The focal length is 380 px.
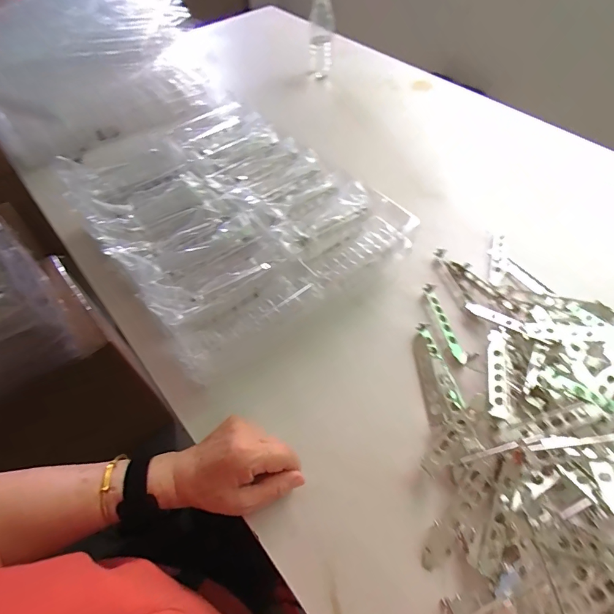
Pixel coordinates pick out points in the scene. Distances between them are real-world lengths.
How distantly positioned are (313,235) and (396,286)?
14.7cm

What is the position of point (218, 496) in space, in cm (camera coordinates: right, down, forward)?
(-8.4, 18.1, 36.5)

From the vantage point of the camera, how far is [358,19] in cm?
83.2

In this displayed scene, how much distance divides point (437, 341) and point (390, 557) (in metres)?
0.254

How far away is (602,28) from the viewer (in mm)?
1029

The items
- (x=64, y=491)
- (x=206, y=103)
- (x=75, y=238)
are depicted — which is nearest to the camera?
(x=64, y=491)

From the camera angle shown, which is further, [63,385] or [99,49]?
[63,385]

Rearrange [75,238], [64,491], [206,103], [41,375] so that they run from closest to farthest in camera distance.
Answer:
1. [64,491]
2. [75,238]
3. [41,375]
4. [206,103]

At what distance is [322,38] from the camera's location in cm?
86.1

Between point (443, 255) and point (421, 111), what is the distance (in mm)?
518

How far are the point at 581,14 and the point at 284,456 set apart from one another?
133.2cm

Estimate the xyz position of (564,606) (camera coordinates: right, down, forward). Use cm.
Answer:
(22.7, 26.4, 33.7)

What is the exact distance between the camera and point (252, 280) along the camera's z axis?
0.461 m

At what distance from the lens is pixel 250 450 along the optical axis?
0.364m

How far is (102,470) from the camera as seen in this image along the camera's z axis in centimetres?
37.9

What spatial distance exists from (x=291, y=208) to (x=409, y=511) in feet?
1.283

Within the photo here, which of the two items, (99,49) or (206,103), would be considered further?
(206,103)

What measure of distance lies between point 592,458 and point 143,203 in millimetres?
626

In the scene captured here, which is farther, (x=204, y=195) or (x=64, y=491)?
(x=204, y=195)

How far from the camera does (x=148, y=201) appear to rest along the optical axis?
54.9cm

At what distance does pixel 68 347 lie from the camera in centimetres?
74.2

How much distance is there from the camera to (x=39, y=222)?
1.309 meters

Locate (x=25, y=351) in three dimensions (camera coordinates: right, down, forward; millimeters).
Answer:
(-499, 79, 678)
